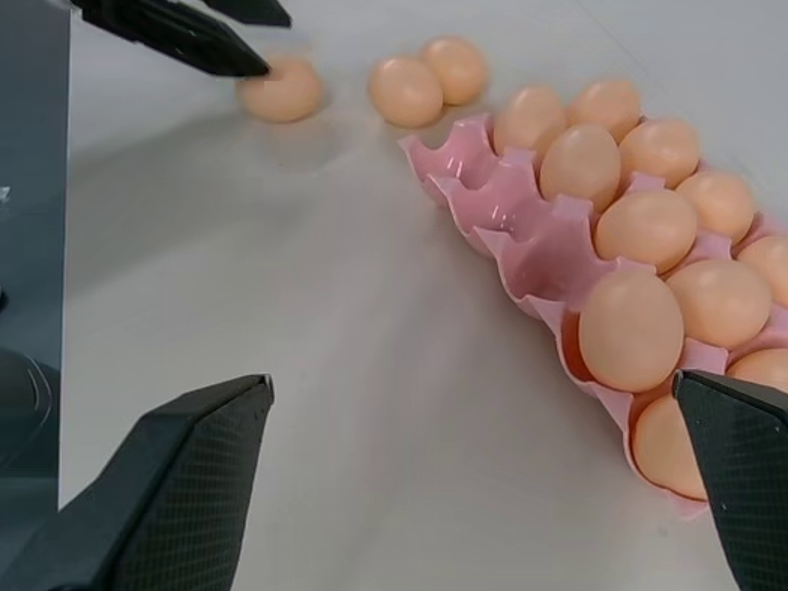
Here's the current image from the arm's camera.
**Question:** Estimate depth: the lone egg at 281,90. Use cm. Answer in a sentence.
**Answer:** In this image, the depth of the lone egg at 281,90 is roughly 34.9 cm.

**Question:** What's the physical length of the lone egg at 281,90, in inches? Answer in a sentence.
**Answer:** From one end to the other, the lone egg at 281,90 is roughly 1.9 in.

